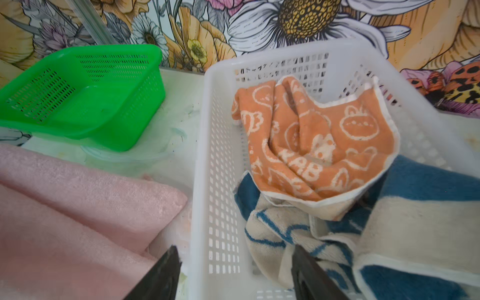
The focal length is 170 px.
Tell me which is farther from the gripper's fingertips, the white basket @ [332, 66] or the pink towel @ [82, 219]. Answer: white basket
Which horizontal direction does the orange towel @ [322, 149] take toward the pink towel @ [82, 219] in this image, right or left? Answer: left
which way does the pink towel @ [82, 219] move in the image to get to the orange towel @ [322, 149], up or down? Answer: up
